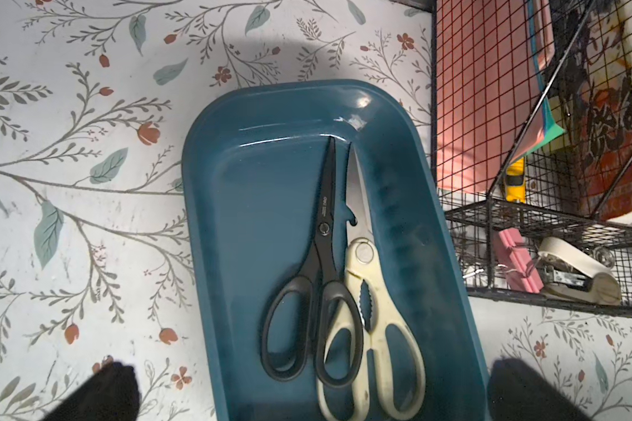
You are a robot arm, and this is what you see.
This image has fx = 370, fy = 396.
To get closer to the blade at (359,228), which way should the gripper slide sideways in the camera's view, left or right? right
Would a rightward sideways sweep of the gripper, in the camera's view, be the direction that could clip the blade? yes
